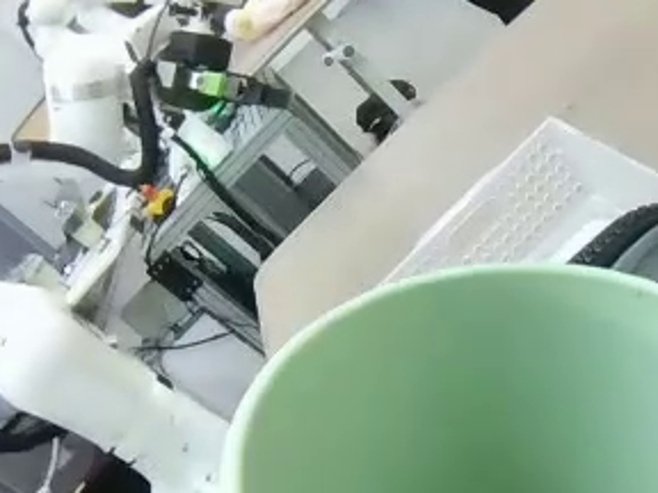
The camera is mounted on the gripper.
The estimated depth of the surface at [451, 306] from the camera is 5 inches.
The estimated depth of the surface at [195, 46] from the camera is 37 inches.
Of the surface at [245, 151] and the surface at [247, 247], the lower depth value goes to the surface at [245, 151].
